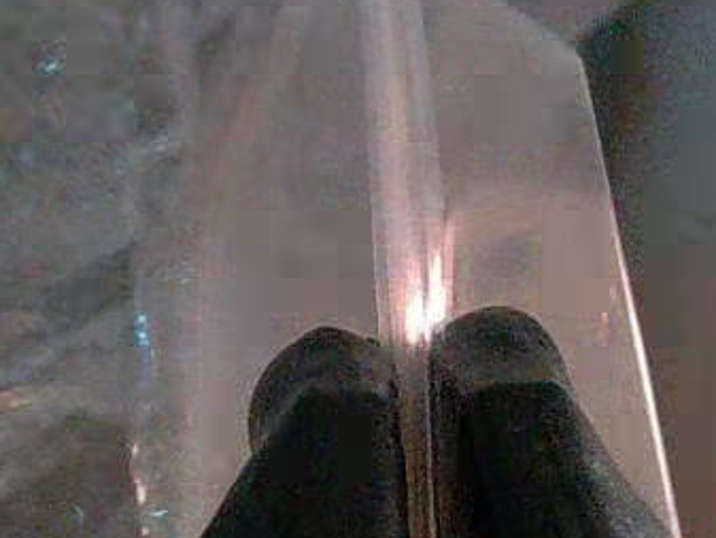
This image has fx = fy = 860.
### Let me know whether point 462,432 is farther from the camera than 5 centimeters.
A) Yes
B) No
A) Yes

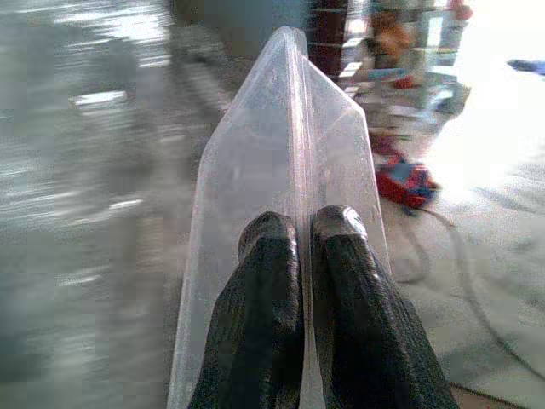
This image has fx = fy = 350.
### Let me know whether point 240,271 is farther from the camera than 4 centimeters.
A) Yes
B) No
A) Yes

